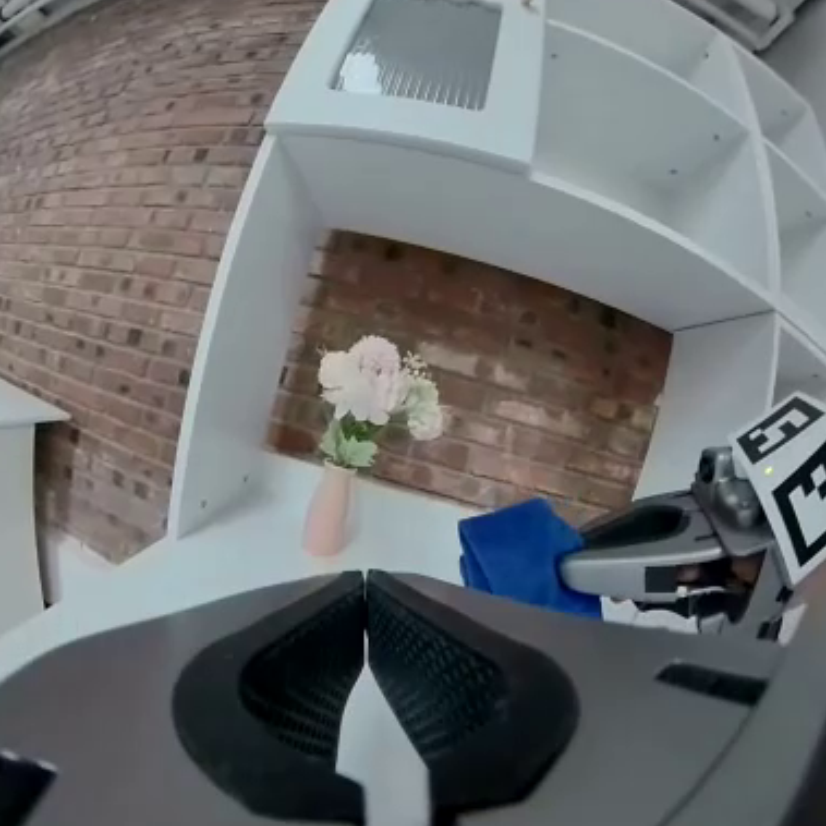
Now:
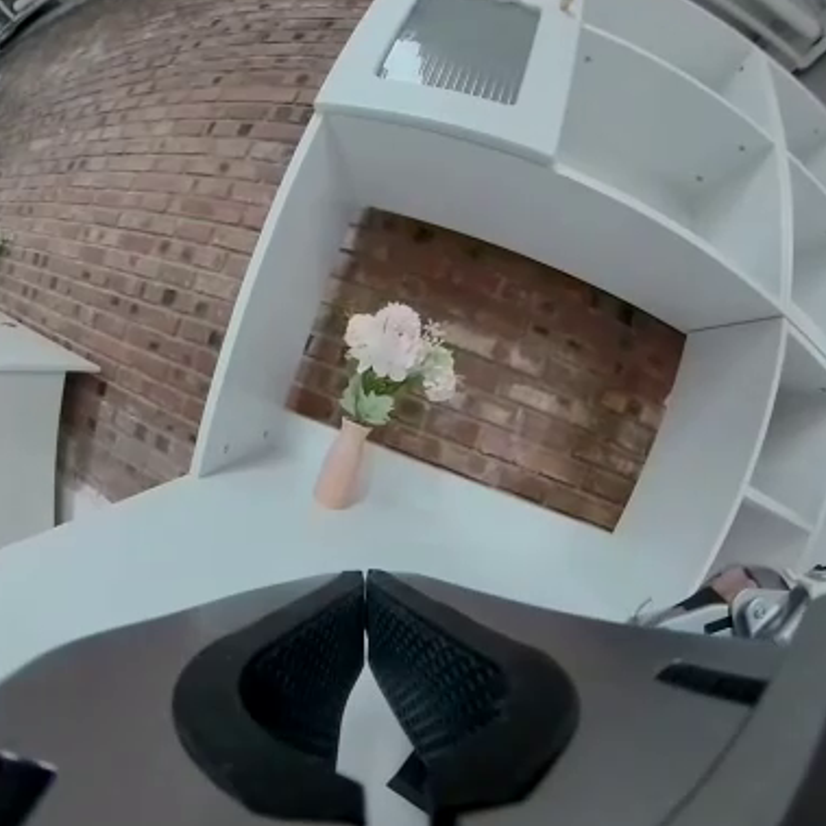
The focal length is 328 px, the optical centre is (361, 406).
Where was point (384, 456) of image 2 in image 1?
[373, 490]
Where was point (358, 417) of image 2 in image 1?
[341, 460]
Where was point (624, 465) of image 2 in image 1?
[620, 471]
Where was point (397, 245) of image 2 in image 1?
[368, 266]
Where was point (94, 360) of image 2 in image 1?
[64, 407]
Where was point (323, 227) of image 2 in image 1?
[288, 253]
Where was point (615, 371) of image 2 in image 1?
[603, 377]
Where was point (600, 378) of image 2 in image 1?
[588, 385]
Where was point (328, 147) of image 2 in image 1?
[285, 168]
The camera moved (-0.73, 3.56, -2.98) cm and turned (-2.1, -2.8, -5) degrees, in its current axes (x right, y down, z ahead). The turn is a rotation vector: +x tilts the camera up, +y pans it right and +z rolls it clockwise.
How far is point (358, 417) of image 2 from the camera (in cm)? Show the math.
Match in image 1: (341, 460)
Lens distortion: small
With the camera's turn undone = (341, 460) rotated by (2.1, 2.8, 5) degrees = (353, 446)
Shift in y = 446 - 417 = 29 px
Pixels from centre = 446 - 406 = 40 px
Depth = (focal length × move down - pixels from centre × move ahead) / shift = (328 × 3.56 - 40 × (-2.98)) / 29 = (1167.68 - (-119.2)) / 29 = 1286.88 / 29 = 44.4 cm
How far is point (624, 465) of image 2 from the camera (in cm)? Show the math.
Match in image 1: (620, 471)
Lens distortion: too large to triangulate
Depth by eye ≈ 59.6 cm
